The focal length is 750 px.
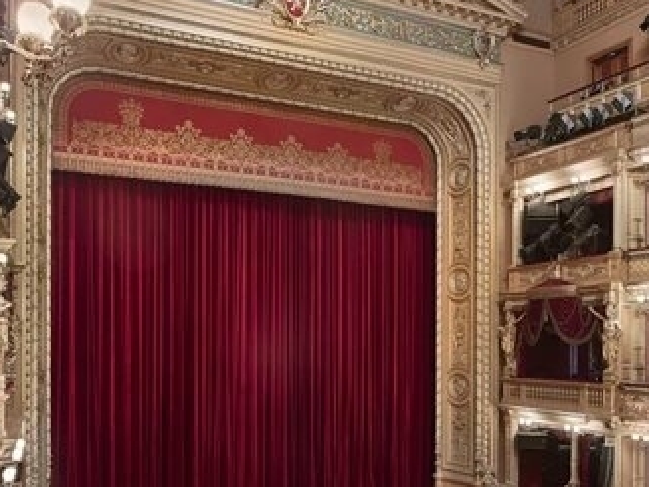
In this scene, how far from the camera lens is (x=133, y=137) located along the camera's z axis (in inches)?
437

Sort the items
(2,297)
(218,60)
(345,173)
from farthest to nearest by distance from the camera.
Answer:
(345,173) → (218,60) → (2,297)

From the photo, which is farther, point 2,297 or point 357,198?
point 357,198

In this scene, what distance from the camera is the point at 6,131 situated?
27.5 ft

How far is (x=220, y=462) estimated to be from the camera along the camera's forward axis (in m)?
12.4

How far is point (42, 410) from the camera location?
9.64 metres

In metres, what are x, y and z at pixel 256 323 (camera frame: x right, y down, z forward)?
(-1.17, 1.34, 12.95)

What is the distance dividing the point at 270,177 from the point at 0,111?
4731 millimetres

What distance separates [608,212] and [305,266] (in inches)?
200

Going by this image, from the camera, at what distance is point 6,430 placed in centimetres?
916

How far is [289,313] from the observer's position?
43.7 feet

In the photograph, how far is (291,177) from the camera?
12423 mm

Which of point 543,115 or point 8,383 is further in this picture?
point 543,115

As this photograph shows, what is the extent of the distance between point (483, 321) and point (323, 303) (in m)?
2.78

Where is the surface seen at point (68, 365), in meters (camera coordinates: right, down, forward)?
(-3.81, 1.78, 11.26)

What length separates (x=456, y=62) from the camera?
12.6 metres

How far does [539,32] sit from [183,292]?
802 cm

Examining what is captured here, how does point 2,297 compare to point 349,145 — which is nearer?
point 2,297

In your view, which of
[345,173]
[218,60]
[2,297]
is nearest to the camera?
[2,297]

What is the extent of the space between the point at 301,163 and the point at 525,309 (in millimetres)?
4408

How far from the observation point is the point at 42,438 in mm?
9707

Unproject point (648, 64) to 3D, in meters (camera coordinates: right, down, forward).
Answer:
(5.04, -2.81, 11.70)

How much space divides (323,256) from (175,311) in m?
2.85
